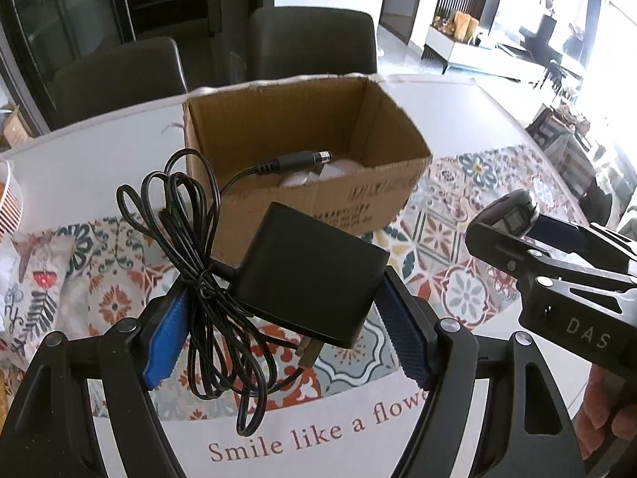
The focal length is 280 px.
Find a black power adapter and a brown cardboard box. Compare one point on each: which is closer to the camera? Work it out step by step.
Black power adapter: at (307, 277), depth ≈ 9.7 cm
Brown cardboard box: at (347, 117), depth ≈ 37.9 cm
Compare the depths: 9.7 < 37.9
Closer to the camera: black power adapter
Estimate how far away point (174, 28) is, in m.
2.600
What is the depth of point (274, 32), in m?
0.671
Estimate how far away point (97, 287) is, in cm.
30.7
